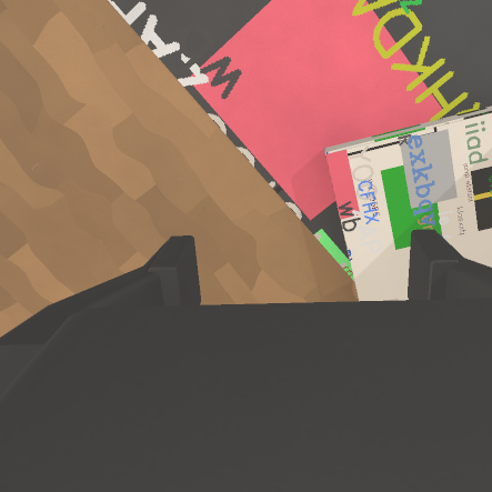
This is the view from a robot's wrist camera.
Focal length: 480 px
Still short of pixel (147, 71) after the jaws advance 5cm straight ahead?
Yes.

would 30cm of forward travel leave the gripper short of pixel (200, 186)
No.

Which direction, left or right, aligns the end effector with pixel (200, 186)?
left

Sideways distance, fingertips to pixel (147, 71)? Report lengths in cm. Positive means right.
-8.2

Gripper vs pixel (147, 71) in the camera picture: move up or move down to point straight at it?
up

